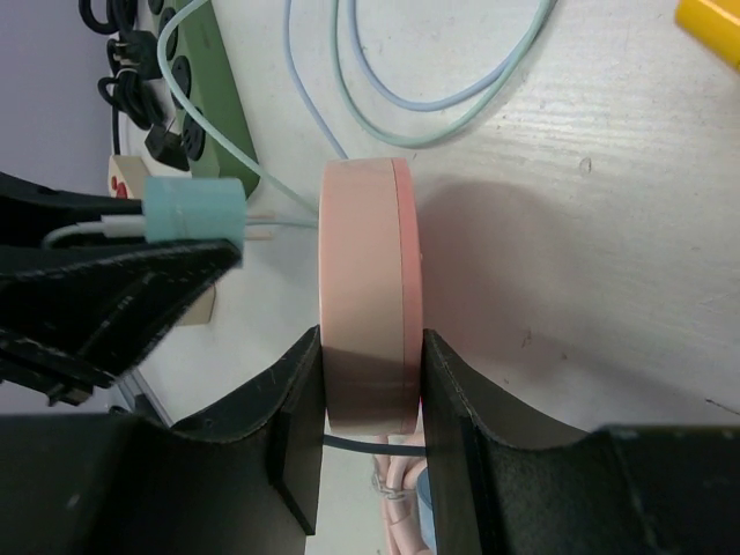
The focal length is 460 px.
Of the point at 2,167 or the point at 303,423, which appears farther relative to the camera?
the point at 2,167

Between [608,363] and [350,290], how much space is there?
0.091 metres

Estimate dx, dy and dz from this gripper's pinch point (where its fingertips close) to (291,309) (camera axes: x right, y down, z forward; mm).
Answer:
(-55, -2, 147)

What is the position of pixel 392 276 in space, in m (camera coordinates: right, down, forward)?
(0.004, -0.002, 0.124)

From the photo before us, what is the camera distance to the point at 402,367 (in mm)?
126

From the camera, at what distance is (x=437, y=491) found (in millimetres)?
109

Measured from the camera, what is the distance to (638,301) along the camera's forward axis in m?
0.141

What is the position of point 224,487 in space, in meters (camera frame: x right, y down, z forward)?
(-0.019, 0.024, 0.054)

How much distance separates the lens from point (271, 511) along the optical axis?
2.86 inches

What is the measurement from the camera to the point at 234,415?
0.079 metres

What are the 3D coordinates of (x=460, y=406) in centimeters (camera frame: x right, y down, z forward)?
(1.5, 2.3, 8.4)

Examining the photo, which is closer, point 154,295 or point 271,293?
point 154,295

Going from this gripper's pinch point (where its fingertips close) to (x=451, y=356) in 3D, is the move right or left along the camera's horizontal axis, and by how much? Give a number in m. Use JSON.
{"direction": "right", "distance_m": 0.020}

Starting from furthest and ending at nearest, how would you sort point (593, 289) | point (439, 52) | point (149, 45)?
point (149, 45), point (439, 52), point (593, 289)

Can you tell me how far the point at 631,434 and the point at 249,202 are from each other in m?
0.322

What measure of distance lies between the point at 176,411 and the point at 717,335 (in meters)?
0.508

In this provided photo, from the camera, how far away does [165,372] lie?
0.514 m

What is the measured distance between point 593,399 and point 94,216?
0.734ft

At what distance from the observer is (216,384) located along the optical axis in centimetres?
40.5

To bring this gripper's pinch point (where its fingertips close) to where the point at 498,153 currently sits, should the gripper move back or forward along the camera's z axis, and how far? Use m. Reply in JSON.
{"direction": "forward", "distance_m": 0.024}

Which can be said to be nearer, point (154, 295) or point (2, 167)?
point (154, 295)

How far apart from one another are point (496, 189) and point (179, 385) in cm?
42.5

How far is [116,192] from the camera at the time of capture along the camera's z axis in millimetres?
486

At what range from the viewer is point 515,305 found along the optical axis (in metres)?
0.174

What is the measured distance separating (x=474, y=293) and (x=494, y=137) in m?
0.062

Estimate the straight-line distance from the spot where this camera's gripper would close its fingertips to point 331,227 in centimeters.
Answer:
4.2

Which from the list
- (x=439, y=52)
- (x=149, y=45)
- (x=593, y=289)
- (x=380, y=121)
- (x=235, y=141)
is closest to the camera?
(x=593, y=289)
